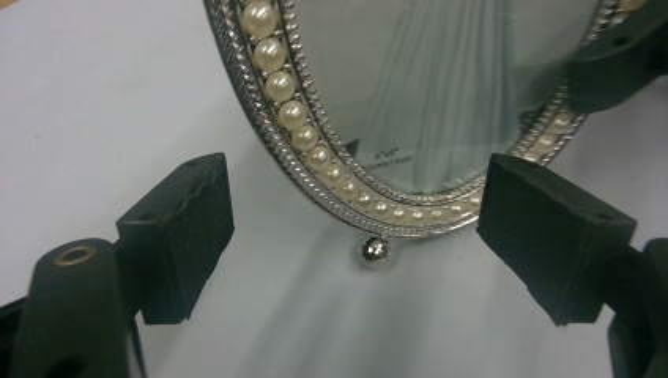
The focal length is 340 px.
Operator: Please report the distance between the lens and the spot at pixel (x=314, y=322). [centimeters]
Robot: 12.1 centimeters
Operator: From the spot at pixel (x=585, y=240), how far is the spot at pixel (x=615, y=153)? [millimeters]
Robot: 136 millimeters
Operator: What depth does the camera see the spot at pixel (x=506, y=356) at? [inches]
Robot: 4.5 inches
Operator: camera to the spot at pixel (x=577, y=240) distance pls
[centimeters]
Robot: 6.9 centimeters
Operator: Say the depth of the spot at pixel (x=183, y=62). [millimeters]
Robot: 206 millimeters
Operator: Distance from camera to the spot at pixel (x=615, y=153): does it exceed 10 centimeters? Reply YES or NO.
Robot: YES
